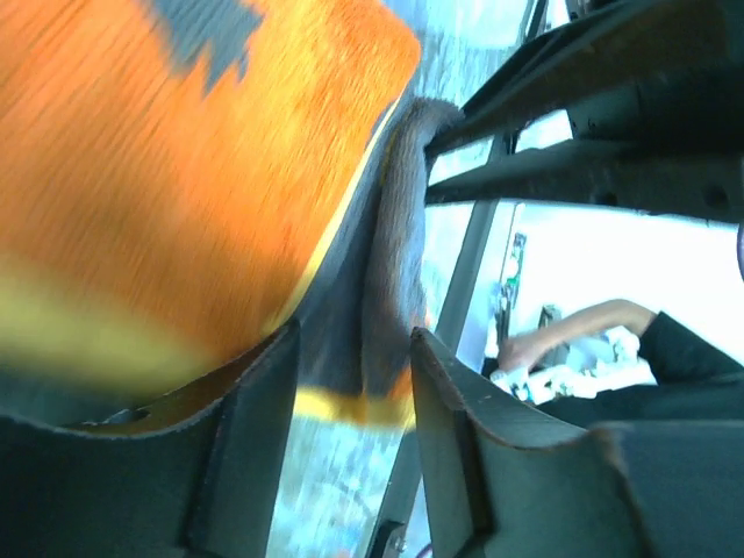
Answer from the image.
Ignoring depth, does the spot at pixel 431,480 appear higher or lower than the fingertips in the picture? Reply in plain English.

In the picture, the spot at pixel 431,480 appears lower than the fingertips.

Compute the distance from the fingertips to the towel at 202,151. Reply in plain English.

I estimate 3.0 in.

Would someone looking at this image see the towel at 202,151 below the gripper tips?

No.

